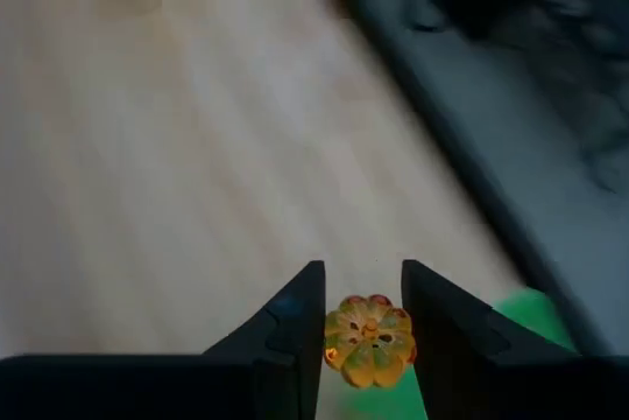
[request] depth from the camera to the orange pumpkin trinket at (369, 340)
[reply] Approximately 84 mm.
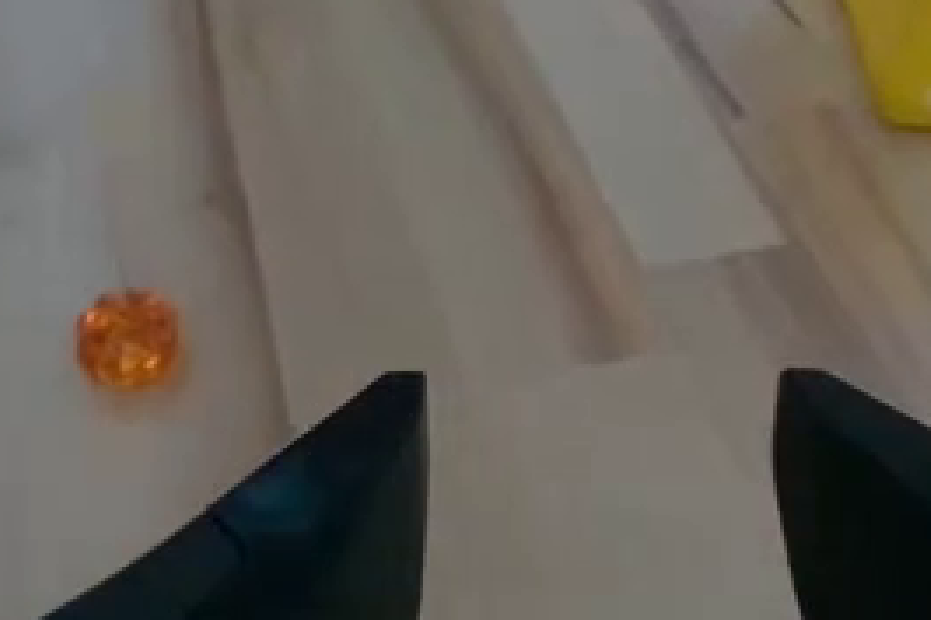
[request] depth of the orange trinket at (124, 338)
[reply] Approximately 252 mm.
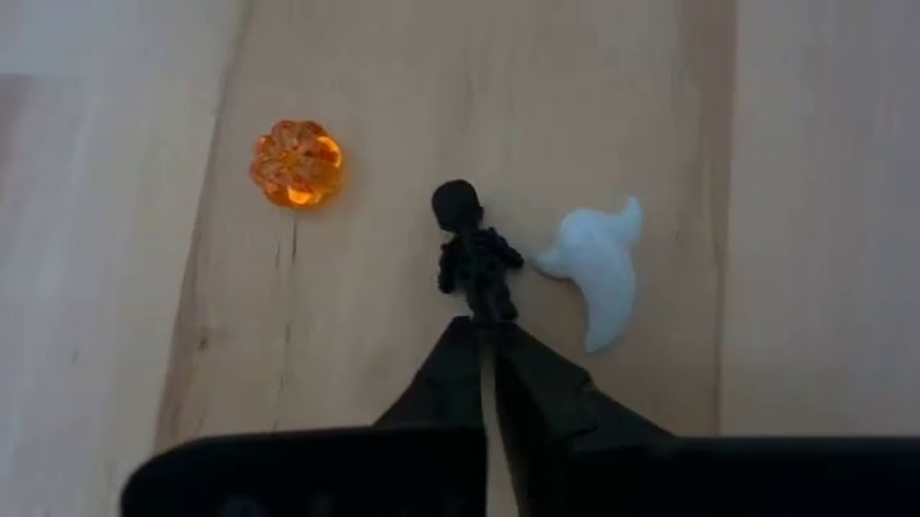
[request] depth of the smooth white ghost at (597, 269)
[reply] Approximately 109 mm.
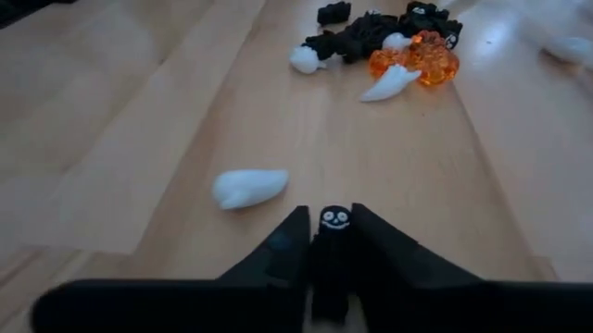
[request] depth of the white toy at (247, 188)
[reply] Approximately 114 mm.
